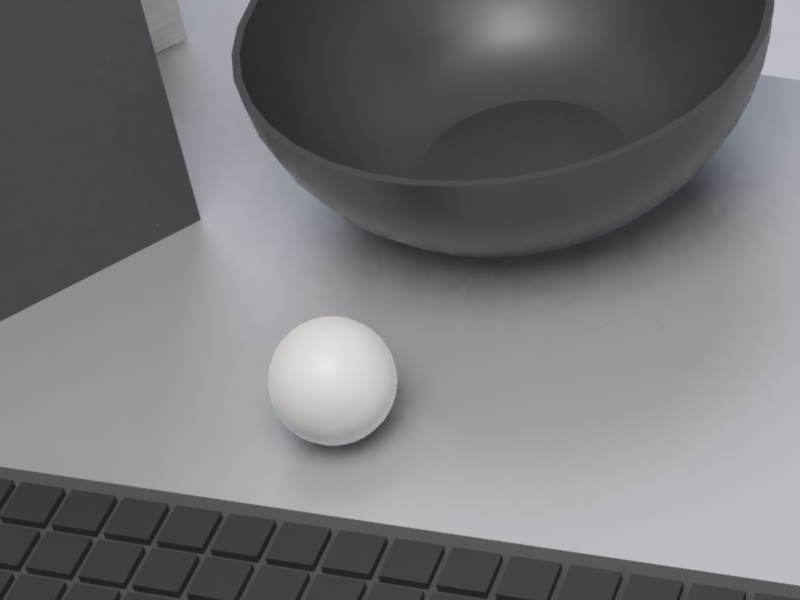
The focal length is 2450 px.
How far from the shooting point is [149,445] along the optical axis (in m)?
0.838

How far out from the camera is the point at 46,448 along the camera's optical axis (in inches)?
33.28

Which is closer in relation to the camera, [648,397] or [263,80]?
[648,397]

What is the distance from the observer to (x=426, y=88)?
37.45 inches

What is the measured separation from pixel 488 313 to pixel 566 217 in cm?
5.9

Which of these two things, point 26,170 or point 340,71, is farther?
point 340,71

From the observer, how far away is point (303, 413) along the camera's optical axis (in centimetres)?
79.9

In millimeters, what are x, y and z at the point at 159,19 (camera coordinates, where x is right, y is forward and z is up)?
(-99, 1010, 115)

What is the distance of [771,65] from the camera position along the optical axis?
252.1 centimetres

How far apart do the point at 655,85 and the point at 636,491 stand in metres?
0.203

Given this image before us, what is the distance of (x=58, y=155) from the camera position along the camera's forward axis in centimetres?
87.9

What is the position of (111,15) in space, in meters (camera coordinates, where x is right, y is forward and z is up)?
(-0.101, 0.862, 0.100)

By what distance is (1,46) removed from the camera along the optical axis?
844mm

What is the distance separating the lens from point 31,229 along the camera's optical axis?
0.889 meters

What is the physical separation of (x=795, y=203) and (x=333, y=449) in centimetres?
19.4

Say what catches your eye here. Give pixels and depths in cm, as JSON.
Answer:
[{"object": "bowl", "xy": [496, 109], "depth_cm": 94.5}]

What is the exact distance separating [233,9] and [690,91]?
222 millimetres

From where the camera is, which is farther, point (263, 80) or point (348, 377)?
point (263, 80)
